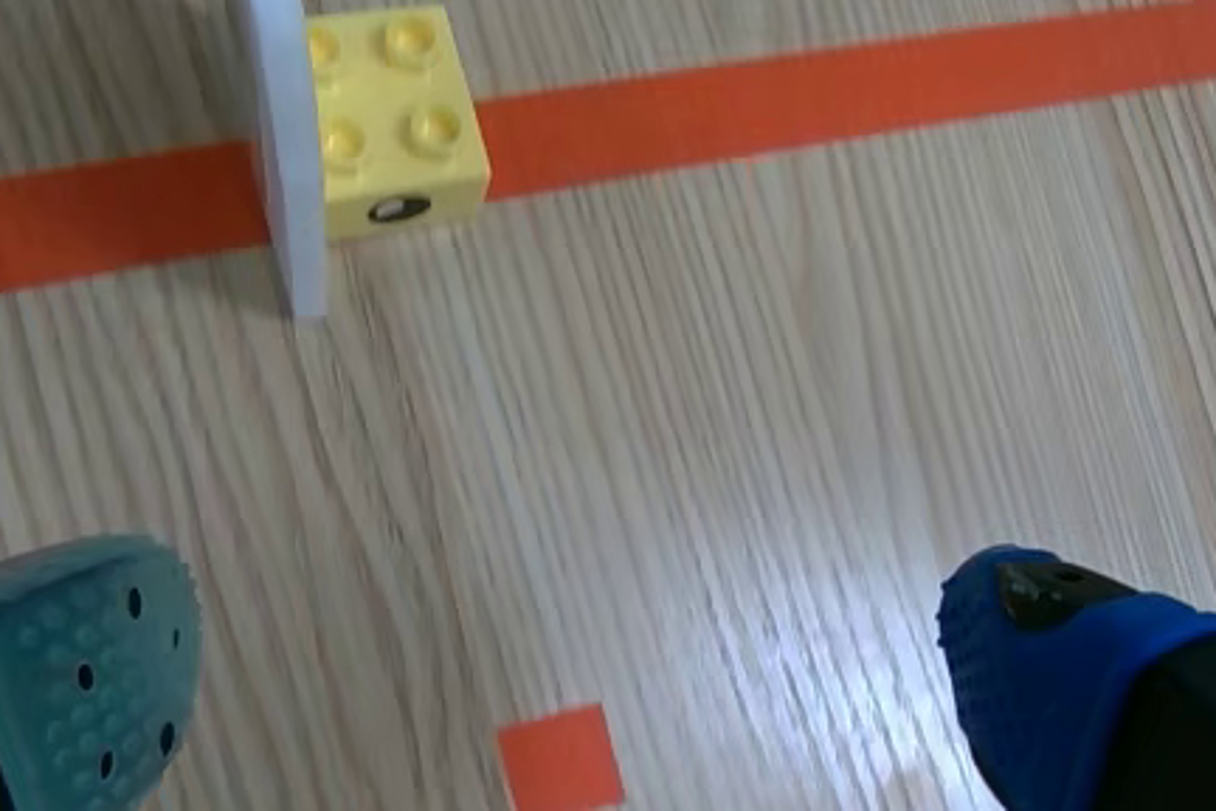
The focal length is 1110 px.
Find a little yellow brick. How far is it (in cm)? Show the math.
Position in the image: (403, 147)
Edge pixels: (388, 12), (410, 225)
Apparent span = √((410 − 388)² + (225 − 12)²) = 214 px
Actual span ≈ 3.5 cm
Depth = focal length × actual span / apparent span = 1110 × 3.5 / 214 = 18.2 cm
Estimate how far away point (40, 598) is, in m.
0.10
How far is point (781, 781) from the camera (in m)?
0.21
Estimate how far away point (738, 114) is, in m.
0.22
